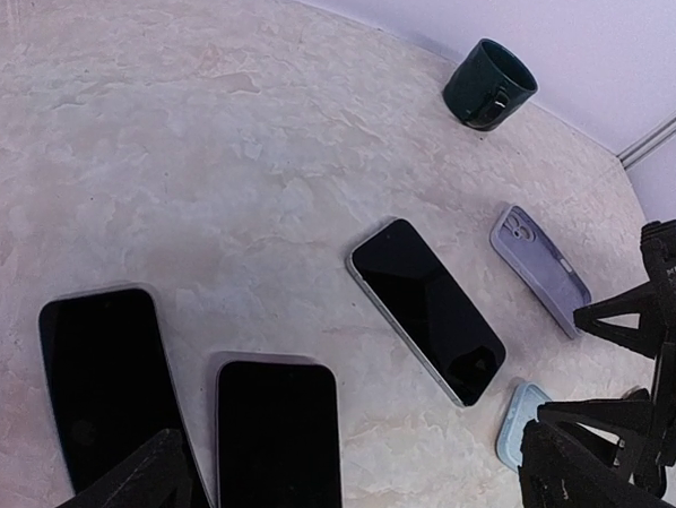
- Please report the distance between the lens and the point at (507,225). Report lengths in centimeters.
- 38.6 centimeters.
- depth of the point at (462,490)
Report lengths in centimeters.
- 24.1 centimeters.
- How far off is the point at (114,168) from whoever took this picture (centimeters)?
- 24.2 centimeters.
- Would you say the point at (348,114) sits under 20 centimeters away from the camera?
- No.
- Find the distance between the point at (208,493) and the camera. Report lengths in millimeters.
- 181 millimeters.
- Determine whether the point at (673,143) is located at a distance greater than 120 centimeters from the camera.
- No.
